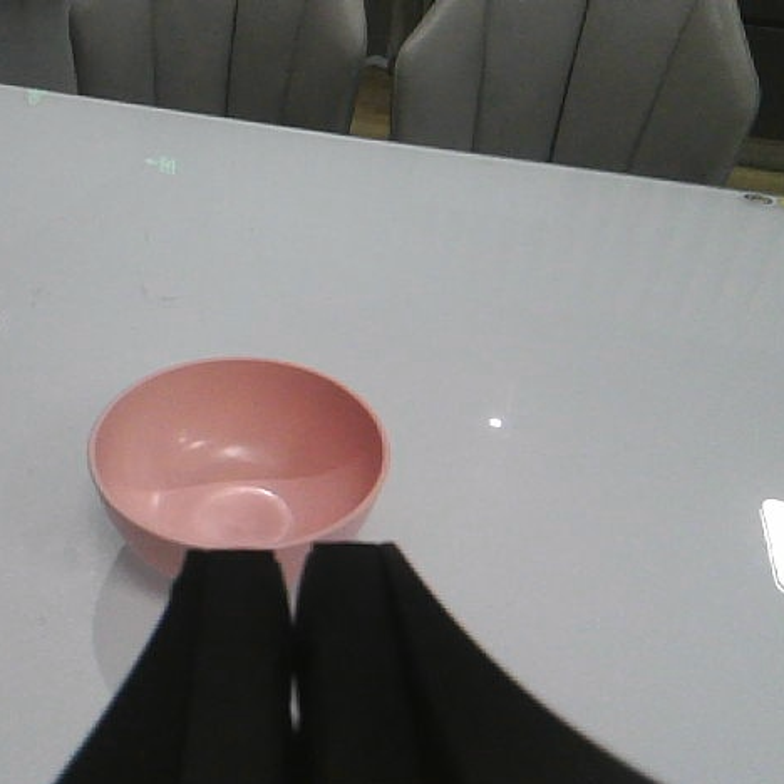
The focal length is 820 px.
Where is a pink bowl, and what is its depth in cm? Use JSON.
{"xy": [223, 453], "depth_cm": 42.2}
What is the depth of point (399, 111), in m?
1.187
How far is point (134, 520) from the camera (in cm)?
32.1
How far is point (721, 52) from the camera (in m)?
1.056
